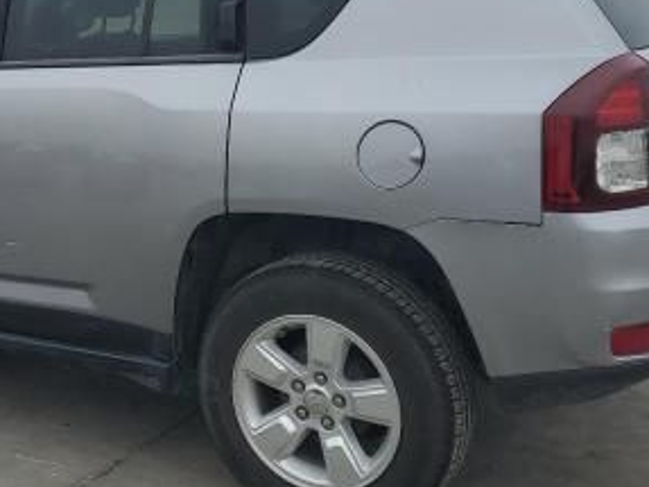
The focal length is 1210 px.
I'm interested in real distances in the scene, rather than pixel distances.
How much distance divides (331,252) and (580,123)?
736mm

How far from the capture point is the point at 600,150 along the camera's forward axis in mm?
3009

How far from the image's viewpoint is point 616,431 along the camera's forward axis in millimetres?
4188

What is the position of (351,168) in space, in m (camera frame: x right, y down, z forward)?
(0.07, -0.19, 3.13)

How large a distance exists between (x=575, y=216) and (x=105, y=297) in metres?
1.40

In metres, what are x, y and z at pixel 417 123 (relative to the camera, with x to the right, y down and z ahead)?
(0.23, -0.30, 3.07)

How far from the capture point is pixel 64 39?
12.0ft

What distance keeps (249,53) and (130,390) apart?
64.8 inches

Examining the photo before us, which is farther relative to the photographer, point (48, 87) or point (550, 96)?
point (48, 87)

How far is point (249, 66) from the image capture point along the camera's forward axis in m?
3.31

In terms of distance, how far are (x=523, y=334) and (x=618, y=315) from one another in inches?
8.9

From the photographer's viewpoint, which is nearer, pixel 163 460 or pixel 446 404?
pixel 446 404

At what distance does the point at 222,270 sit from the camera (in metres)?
3.53

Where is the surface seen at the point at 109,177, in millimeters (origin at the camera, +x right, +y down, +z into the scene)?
(-619, -189, 3459)

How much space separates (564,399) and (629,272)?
379 mm

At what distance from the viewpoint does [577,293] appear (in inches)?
119

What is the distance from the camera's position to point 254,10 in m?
3.36

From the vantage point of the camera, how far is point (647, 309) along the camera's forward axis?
10.1ft

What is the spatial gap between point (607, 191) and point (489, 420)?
1487 mm

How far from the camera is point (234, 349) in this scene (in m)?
3.38

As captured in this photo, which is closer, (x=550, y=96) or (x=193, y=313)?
(x=550, y=96)
